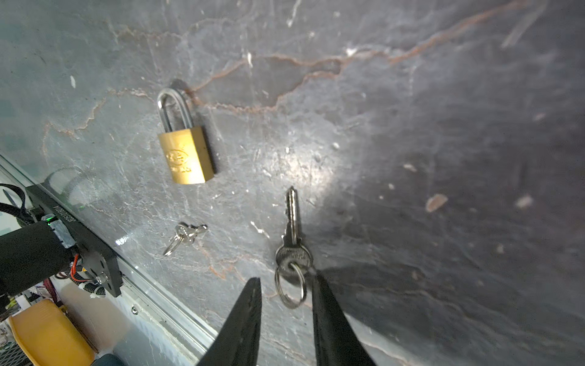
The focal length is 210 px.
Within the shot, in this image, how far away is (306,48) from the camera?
6.6 centimetres

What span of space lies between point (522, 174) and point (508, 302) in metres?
0.039

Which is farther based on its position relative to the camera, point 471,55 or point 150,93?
point 150,93

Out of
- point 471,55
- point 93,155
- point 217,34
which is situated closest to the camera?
point 471,55

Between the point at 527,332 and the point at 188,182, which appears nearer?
the point at 527,332

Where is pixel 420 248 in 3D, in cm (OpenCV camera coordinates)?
(4.5, 2.3, 6.9)

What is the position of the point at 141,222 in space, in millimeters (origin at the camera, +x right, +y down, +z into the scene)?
(-119, 35, 166)

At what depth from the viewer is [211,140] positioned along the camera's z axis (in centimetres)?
9.9

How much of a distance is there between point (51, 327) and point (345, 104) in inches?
28.35

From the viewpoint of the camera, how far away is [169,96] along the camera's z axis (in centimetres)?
10.3

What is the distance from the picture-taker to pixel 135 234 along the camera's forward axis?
7.05 inches

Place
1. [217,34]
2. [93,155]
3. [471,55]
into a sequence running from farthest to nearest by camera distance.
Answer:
[93,155], [217,34], [471,55]

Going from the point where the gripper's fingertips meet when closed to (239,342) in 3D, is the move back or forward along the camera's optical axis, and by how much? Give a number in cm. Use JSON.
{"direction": "back", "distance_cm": 3.4}

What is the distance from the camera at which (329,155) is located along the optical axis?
74 millimetres

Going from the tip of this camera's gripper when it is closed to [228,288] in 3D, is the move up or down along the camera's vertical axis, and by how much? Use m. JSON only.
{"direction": "down", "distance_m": 0.020}

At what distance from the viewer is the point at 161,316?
21.6 cm

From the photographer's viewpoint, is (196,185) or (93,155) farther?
(93,155)

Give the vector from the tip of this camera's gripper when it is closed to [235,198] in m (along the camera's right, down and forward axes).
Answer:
(-0.025, -0.040, 0.010)

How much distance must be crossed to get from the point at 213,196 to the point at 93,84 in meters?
0.111

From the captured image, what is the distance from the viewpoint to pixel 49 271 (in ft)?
0.740

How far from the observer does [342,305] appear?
0.093 metres

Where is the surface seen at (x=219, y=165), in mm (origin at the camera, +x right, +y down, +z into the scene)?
(-34, -5, 102)

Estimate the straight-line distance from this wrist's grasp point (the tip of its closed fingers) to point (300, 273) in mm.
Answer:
10

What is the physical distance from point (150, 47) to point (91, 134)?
107 millimetres

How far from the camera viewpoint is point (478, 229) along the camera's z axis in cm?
6.0

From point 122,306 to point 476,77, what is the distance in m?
0.390

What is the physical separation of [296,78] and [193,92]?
0.053 m
